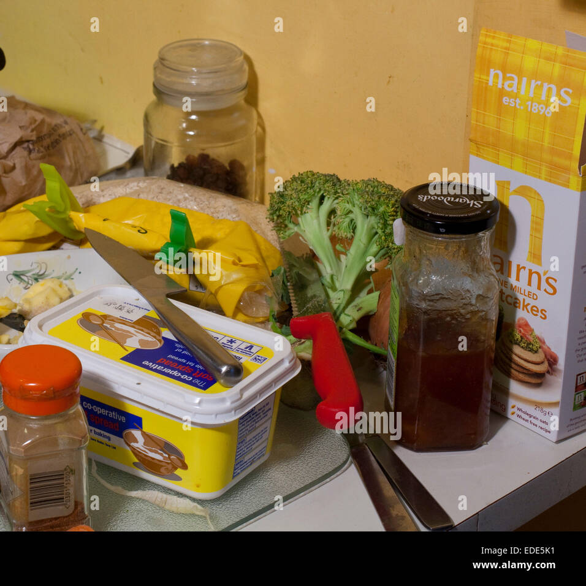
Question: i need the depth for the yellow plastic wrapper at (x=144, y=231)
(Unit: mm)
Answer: 881 millimetres.

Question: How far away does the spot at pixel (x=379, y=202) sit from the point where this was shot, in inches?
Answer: 32.1 inches.

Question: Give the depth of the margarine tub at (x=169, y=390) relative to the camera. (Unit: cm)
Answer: 69.6 centimetres.

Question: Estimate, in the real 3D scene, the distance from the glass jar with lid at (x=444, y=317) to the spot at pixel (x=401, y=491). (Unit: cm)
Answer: 10.4 centimetres.

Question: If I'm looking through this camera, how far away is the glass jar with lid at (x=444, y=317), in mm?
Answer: 727 millimetres.

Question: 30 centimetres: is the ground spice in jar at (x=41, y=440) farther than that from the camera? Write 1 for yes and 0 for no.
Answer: 1

